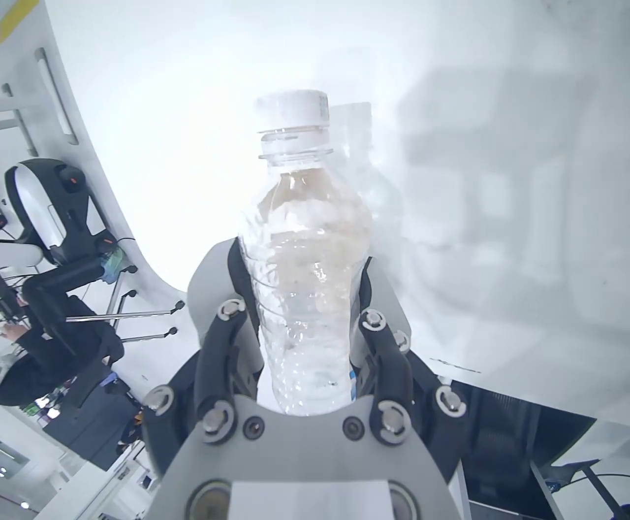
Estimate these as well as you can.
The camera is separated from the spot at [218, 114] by 152mm.
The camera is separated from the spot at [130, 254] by 1578mm.
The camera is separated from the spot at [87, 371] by 1281mm.
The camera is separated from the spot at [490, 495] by 536mm.
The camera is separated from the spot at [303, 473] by 50mm.
